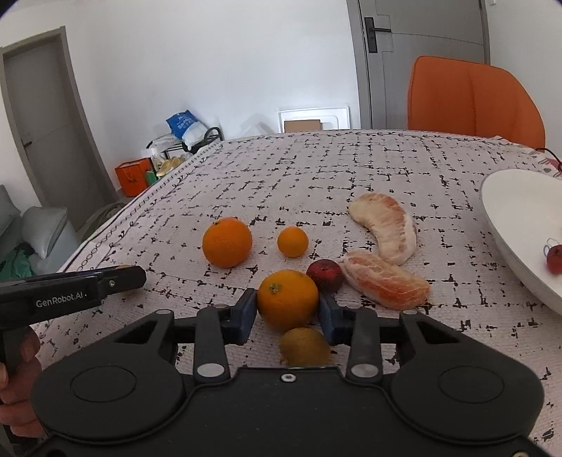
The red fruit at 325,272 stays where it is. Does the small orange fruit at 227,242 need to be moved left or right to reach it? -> right
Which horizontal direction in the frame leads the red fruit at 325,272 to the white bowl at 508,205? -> right
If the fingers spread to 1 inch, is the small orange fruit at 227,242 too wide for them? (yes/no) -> yes
